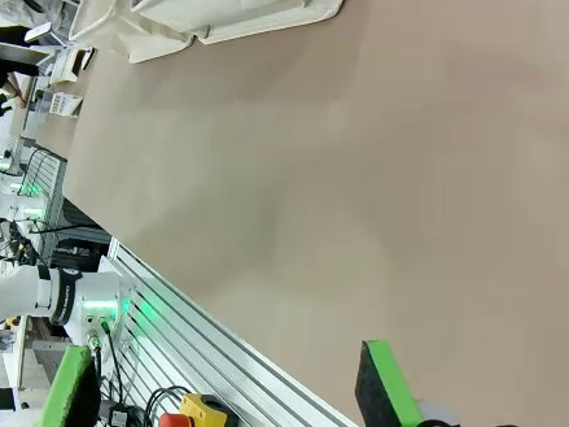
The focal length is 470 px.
From the viewpoint of this photo, the spot at (163, 175) is 64 cm away.
Relative to the camera, the spot at (104, 219) sits at a depth of 79 cm.
The spot at (429, 143) is at a depth of 33 cm.
From the lens, the spot at (555, 33) is about 26 cm away.
The depth of the spot at (318, 92) is 43 cm.
Measured from the camera, the closer of the spot at (362, 262) and the spot at (134, 292) is the spot at (362, 262).
